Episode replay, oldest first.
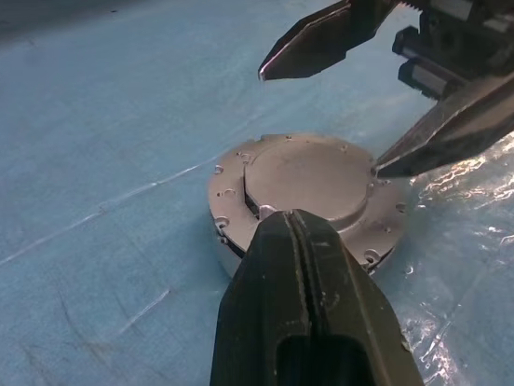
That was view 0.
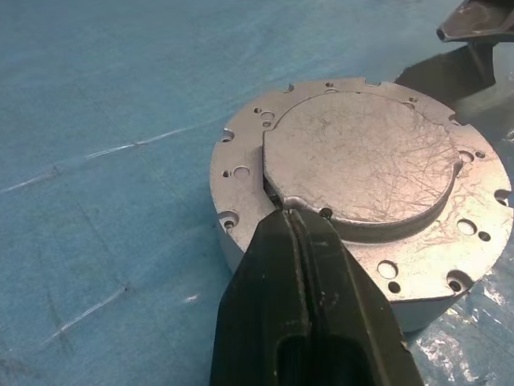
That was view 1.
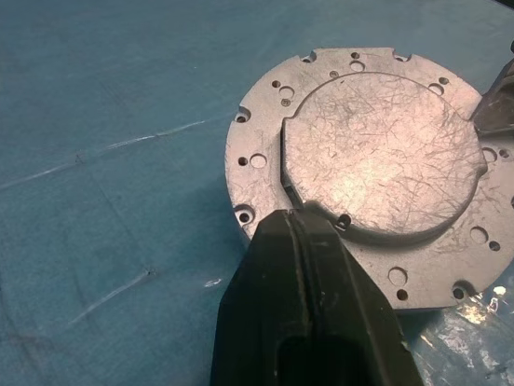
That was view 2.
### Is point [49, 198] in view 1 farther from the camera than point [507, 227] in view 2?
yes

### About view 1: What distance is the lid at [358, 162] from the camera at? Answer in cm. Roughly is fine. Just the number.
12

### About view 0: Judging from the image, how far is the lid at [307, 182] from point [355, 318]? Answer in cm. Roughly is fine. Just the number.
10

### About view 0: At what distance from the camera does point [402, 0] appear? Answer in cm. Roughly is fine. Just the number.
17

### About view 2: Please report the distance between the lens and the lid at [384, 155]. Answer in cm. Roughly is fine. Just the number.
12

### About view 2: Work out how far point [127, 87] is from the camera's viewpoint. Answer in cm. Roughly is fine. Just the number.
21

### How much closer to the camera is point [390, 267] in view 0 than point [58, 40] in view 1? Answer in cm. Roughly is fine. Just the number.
5

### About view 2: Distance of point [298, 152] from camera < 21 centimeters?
yes

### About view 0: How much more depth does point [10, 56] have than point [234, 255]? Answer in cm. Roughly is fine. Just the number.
19

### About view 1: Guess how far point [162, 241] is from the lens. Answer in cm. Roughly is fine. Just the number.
14

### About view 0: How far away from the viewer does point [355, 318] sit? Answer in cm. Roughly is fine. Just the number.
6

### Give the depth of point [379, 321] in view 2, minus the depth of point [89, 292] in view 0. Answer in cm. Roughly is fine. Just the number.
-12

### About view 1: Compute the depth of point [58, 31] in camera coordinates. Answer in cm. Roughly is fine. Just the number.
25

